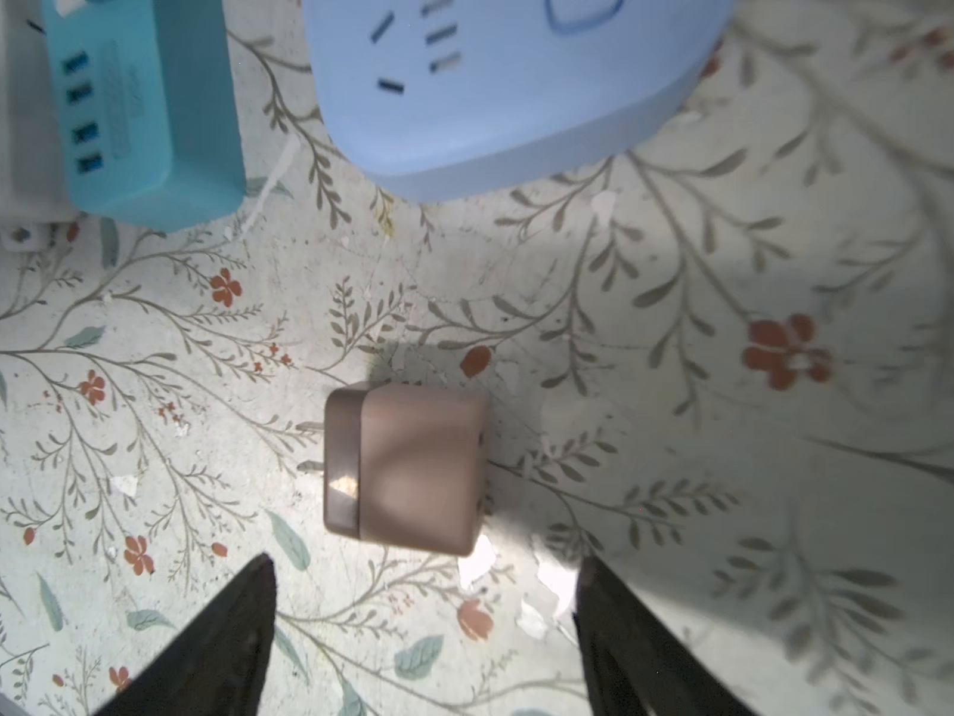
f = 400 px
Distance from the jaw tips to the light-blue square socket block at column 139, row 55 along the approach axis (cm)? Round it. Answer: 9 centimeters
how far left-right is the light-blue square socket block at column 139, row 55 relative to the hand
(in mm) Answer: Left 87 millimeters
